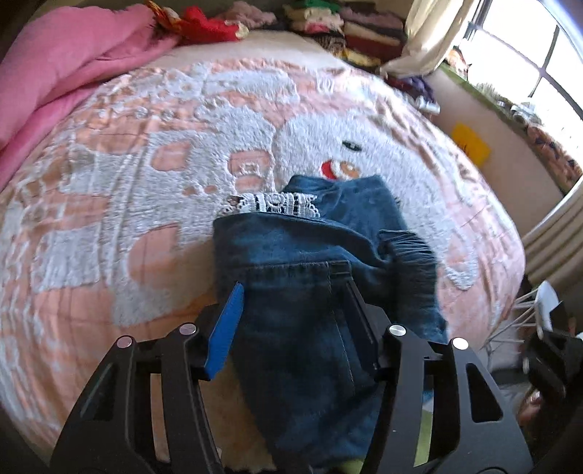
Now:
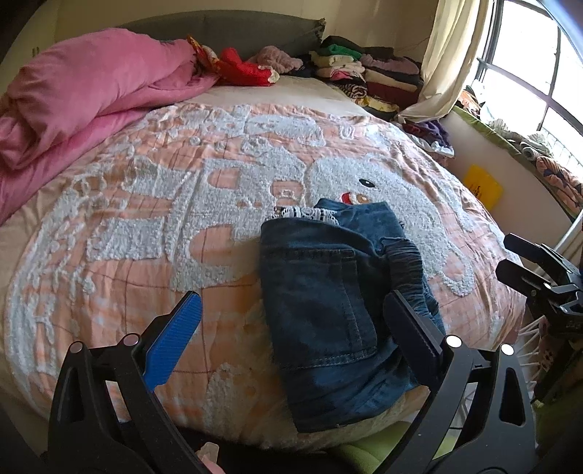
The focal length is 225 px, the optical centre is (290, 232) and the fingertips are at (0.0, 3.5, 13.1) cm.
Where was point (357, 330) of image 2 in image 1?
[352, 379]
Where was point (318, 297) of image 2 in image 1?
[298, 339]
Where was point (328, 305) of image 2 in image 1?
[313, 349]
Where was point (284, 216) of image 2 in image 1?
[241, 210]
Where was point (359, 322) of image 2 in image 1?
[354, 368]
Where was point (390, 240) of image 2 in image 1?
[391, 233]
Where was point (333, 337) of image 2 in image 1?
[319, 390]
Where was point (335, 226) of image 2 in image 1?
[316, 221]
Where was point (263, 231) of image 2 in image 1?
[217, 232]
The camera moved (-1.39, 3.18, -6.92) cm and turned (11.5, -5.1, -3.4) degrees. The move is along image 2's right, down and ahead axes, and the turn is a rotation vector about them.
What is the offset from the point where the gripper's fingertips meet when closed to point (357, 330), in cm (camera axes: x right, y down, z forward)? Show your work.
Same point in image 1: (352, 379)
Lens distortion: too large to triangulate
Depth by eye ~ 15.3 cm
Right of the camera ~ 5.1 cm
Down from the camera ~ 7.4 cm
From the fingertips = (right, down, depth) - fingertips = (5.1, 7.4, 15.3) - (0.0, 3.5, 13.1) = (5.1, 3.9, 2.2) cm
If I closed now, would that point be between the fingertips? no
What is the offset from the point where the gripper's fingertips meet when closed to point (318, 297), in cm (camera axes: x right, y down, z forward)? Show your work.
Same point in image 1: (298, 339)
Lens distortion: small
With the camera's turn undone = (298, 339) rotated by (-11.5, 5.1, 3.4) degrees = (312, 403)
Shift in y = 403 - 297 = 106 px
Pixels from centre = 403 - 232 = 171 px
Depth = (focal length * move down - pixels from centre * move ahead) / shift = (225 * 3.18 - 171 * (-6.92)) / 106 = (715.5 - (-1183.32)) / 106 = 1898.82 / 106 = 17.9 cm
Right of the camera = (x - centre x) * depth / focal length = (318 - 290) * 17.9 / 225 = 2.2 cm
Down from the camera = (y - centre y) * depth / focal length = (297 - 232) * 17.9 / 225 = 5.2 cm
From the fingertips = (right, down, depth) - fingertips = (2.2, 5.2, 17.9) - (0.0, 3.5, 13.1) = (2.2, 1.7, 4.8) cm
If I closed now, would that point be between the fingertips? no
